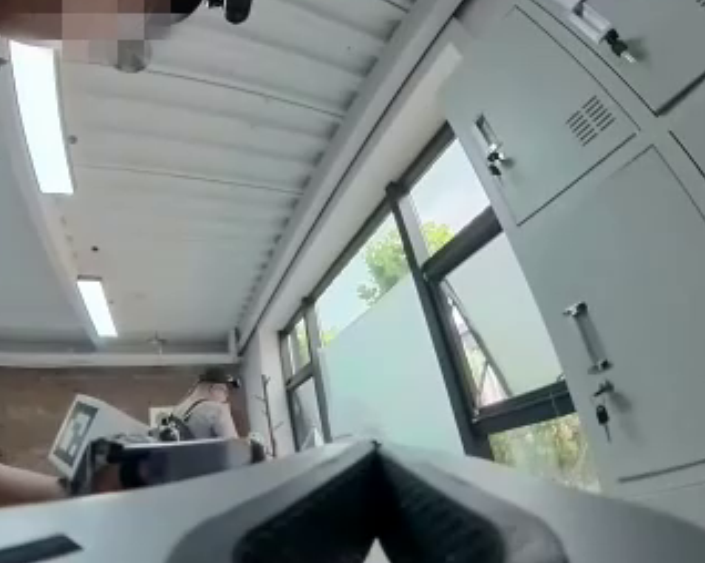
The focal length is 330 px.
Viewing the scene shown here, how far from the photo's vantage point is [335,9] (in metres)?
1.398

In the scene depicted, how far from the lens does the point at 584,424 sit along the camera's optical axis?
1.403ft

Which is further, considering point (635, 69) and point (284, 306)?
point (284, 306)

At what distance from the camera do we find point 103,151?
1.772 meters

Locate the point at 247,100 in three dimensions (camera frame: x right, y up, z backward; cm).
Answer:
(-61.3, 102.3, -176.0)

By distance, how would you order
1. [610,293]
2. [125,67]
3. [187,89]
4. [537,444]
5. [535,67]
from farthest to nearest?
[187,89] → [537,444] → [125,67] → [535,67] → [610,293]

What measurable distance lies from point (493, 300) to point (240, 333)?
3.644 meters

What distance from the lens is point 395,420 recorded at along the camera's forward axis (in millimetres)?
2104

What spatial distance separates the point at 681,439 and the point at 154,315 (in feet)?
14.192

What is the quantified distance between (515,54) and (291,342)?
365.2cm

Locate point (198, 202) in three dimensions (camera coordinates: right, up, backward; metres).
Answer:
(-1.144, 0.579, -2.373)

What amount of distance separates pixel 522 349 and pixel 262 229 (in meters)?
2.219

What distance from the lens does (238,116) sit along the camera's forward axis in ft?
6.034

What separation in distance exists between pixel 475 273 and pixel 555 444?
0.891 m

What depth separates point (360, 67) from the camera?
1.710 meters

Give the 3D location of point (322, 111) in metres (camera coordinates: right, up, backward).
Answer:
(-0.196, 1.031, -1.926)

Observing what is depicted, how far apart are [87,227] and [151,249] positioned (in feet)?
1.849

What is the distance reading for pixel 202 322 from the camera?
4.076 metres

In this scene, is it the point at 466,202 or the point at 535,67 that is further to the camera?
the point at 466,202

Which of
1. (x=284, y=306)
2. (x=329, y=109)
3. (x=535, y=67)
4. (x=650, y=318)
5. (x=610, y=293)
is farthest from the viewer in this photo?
(x=284, y=306)

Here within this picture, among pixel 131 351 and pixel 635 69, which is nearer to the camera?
pixel 635 69

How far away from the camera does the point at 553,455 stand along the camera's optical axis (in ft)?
3.806

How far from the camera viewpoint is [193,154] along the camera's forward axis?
1.989 meters
